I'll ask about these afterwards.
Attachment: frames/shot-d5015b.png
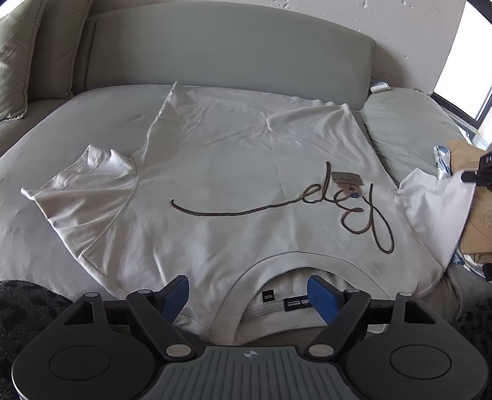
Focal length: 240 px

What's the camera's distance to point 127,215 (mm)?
220
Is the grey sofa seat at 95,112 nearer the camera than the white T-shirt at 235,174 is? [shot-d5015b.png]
no
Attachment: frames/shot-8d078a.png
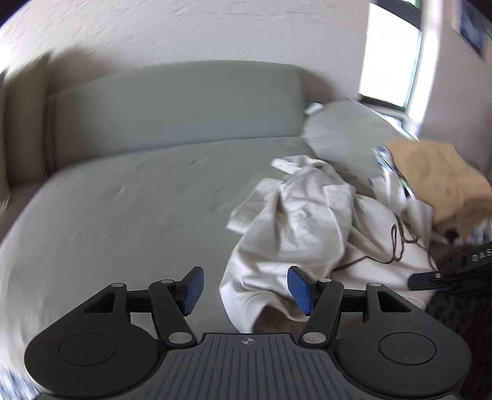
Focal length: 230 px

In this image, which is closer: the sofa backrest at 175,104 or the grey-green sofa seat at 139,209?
grey-green sofa seat
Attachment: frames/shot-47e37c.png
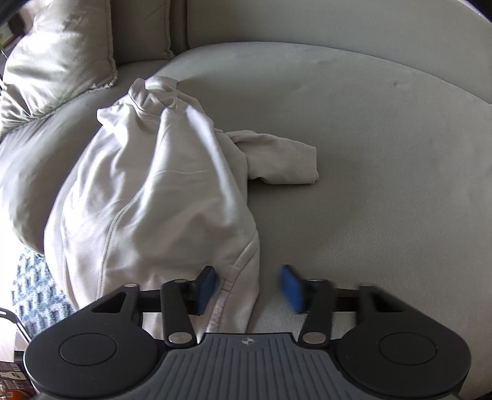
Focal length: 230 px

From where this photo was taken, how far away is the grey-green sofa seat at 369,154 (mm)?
252
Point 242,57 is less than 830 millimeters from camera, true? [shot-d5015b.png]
yes
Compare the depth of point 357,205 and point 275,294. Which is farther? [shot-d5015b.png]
point 357,205
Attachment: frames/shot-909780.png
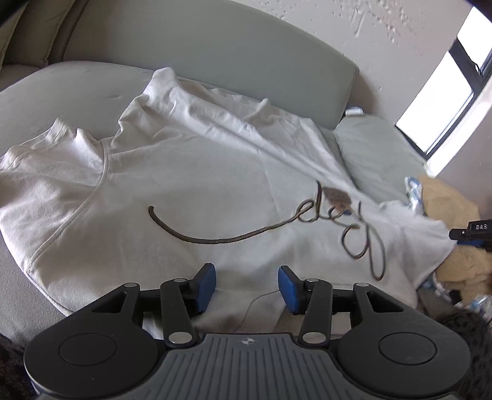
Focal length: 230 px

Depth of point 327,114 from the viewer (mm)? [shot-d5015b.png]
500
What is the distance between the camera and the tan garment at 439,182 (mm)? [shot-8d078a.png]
320
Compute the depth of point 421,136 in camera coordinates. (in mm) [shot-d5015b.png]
427
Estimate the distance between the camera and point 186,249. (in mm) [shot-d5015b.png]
196
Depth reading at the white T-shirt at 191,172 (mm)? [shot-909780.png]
219
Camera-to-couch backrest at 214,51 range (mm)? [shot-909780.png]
471
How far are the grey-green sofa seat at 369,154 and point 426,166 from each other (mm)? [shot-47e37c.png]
85
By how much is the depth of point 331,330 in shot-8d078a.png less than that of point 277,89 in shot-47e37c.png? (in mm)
272
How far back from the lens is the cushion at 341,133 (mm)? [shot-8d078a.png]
607
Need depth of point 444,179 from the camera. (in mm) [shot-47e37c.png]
218
